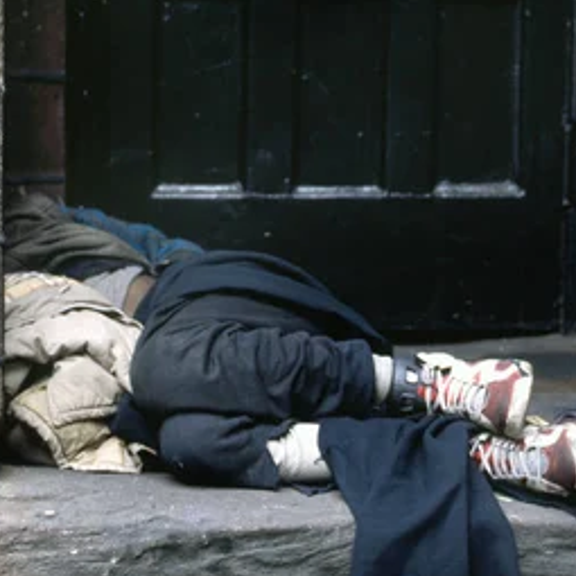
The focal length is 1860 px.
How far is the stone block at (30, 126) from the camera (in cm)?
460.5
